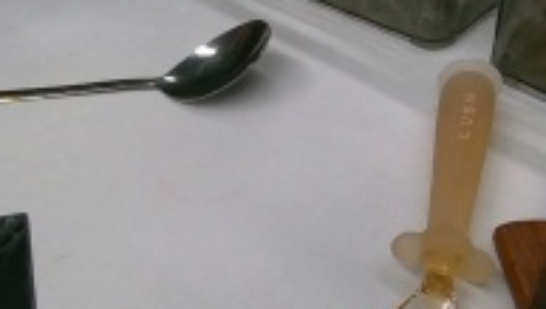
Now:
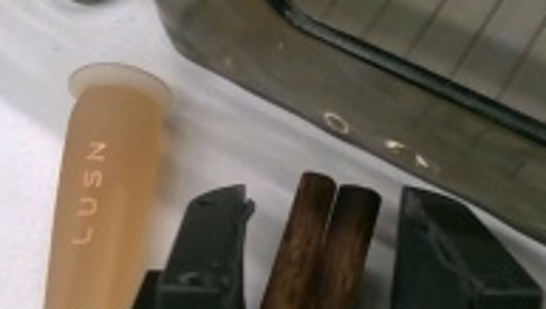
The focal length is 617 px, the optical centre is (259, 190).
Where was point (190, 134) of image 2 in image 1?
[506, 118]
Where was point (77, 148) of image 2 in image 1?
[456, 97]
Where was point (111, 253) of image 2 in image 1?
[477, 149]
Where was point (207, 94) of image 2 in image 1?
[515, 98]
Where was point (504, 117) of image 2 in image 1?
out of view
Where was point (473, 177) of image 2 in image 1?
out of view
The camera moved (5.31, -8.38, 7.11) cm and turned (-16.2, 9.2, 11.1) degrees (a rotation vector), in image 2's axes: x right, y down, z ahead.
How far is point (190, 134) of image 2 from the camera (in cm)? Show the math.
Same point in image 1: (506, 118)
Lens distortion: small
With the camera's turn undone = (506, 118) rotated by (16.2, -9.2, -11.1) degrees = (377, -101)
Shift in y = -101 - 134 = -235 px
Pixels from centre = -101 - 190 = -291 px
Depth = (focal length × move down - pixels from centre × move ahead) / shift = (617 × (-8.38) - (-291) × 7.11) / (-235) = (-5170.46 - (-2069.01)) / (-235) = -3101.45 / (-235) = 13.2 cm
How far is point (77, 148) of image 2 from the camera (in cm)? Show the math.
Same point in image 1: (456, 97)
Lens distortion: small
With the camera's turn undone = (456, 97) rotated by (16.2, -9.2, -11.1) degrees = (324, -117)
Shift in y = -117 - 148 = -265 px
Pixels from centre = -117 - 190 = -307 px
Depth = (focal length × move down - pixels from centre × move ahead) / shift = (617 × (-8.38) - (-307) × 7.11) / (-265) = (-5170.46 - (-2182.77)) / (-265) = -2987.69 / (-265) = 11.3 cm
